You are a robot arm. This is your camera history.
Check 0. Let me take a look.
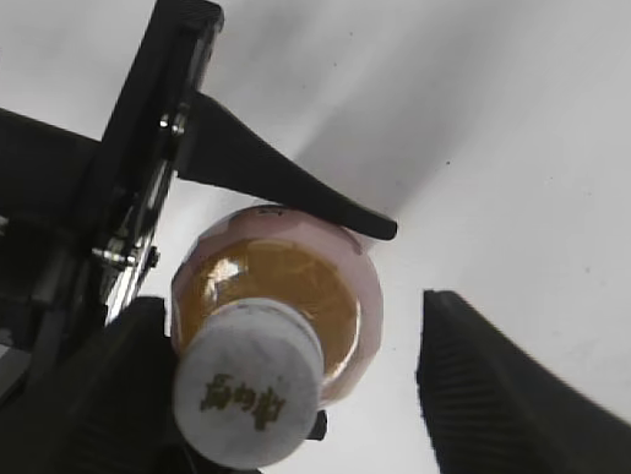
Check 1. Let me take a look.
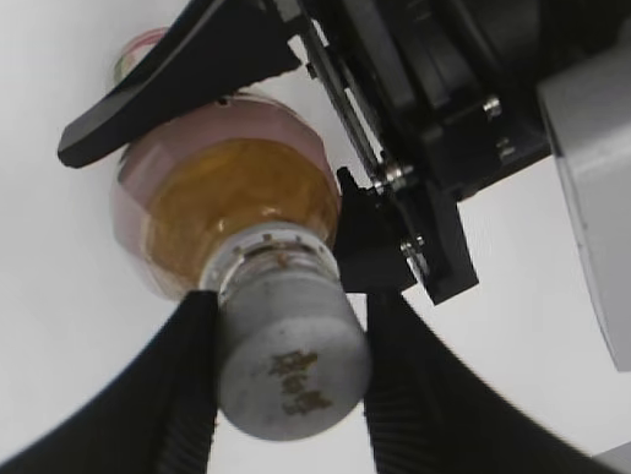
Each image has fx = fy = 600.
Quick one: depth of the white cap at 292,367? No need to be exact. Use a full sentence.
Judging by eye, the white cap at 292,367 is 11 centimetres from the camera.
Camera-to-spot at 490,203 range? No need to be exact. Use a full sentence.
The camera is separated from the spot at 490,203 by 41 centimetres.
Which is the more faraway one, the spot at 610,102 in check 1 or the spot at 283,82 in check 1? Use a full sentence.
Of the spot at 610,102 in check 1 and the spot at 283,82 in check 1, the one sitting further away is the spot at 283,82 in check 1.
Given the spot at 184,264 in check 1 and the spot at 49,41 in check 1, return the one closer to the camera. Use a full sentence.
Comparing the spot at 184,264 in check 1 and the spot at 49,41 in check 1, the smaller distance from the camera belongs to the spot at 184,264 in check 1.
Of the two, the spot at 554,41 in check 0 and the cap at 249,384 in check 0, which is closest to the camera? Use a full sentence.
Between the spot at 554,41 in check 0 and the cap at 249,384 in check 0, the one more in the foreground is the cap at 249,384 in check 0.
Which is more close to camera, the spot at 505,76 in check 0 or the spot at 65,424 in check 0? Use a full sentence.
Of the spot at 505,76 in check 0 and the spot at 65,424 in check 0, the lower depth value goes to the spot at 65,424 in check 0.
